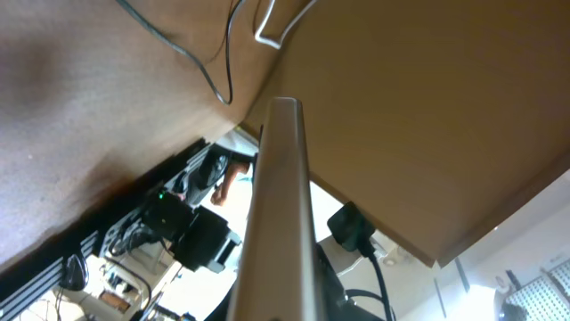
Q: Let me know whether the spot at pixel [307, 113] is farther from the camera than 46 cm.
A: yes
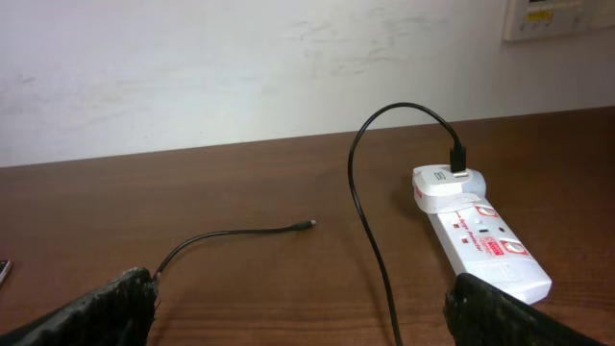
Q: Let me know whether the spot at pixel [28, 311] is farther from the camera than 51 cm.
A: no
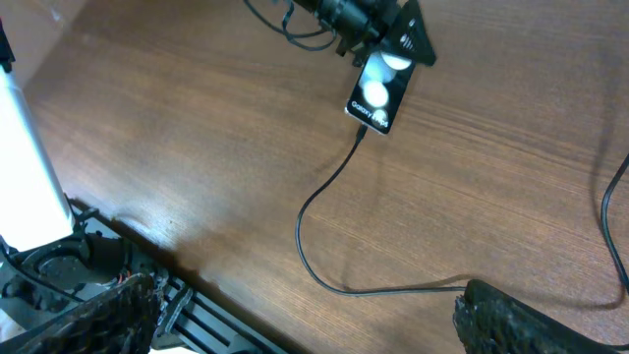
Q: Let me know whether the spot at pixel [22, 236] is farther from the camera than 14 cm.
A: yes
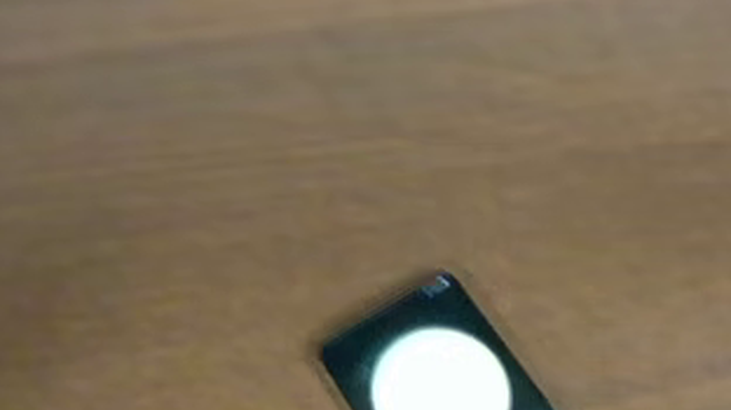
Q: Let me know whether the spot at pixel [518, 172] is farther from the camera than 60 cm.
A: no
